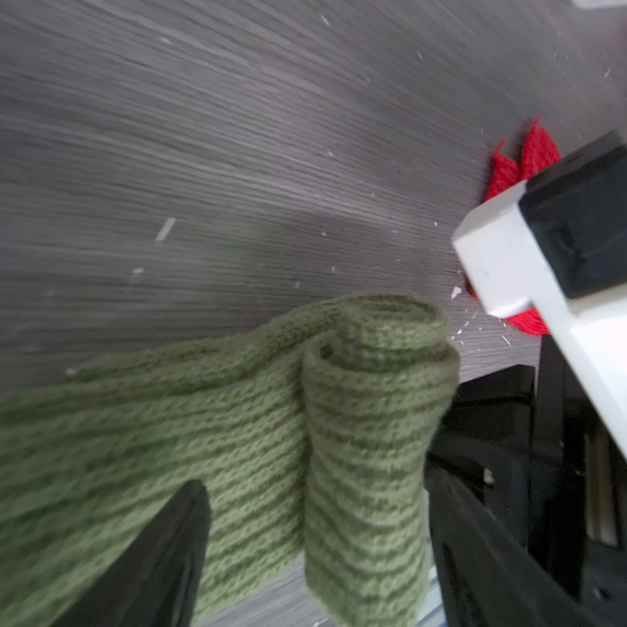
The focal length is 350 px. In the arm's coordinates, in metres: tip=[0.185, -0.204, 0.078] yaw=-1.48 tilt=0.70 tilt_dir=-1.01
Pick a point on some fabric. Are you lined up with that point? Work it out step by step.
Fabric: at (297, 412)
Spot straight below the gripper: (252, 444)
Offset right in the picture ~ 0.017 m
Offset up in the picture ~ 0.008 m
Picture right, in the arm's axes = (cos(yaw), sin(yaw)) = (cos(-1.48), sin(-1.48)) = (0.091, -0.996)
Picture up, in the arm's axes = (-sin(yaw), cos(yaw)) = (0.996, 0.091)
Move = offset right * picture right + offset up * picture up = 0.017 * (0.091, -0.996) + 0.008 * (0.996, 0.091) = (0.010, -0.016) m
Goal = tip + move = (0.185, -0.204) + (0.010, -0.016) = (0.195, -0.220) m
Length of the move = sqrt(0.010**2 + (-0.016)**2) = 0.019 m
Lined up (within 0.02 m)? 0.019 < 0.02, so yes
